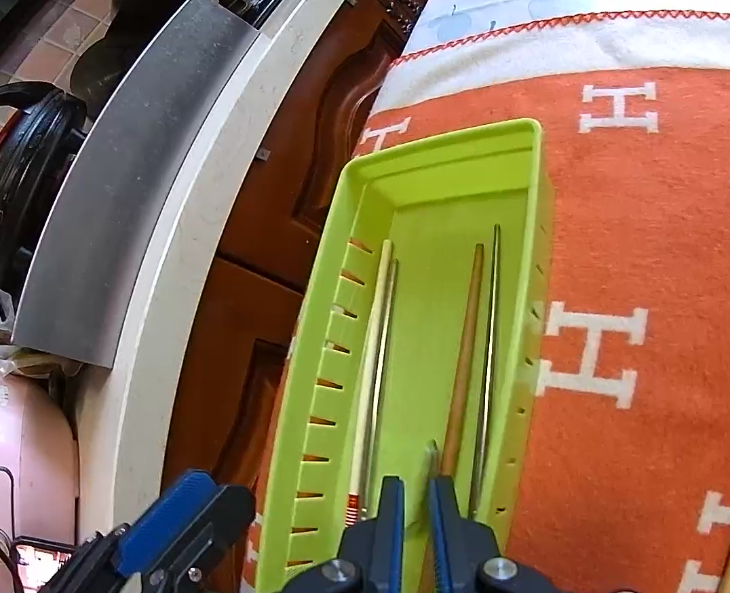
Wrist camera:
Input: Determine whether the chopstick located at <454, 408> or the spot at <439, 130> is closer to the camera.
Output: chopstick located at <454, 408>
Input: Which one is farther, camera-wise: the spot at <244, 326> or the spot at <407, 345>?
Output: spot at <244, 326>
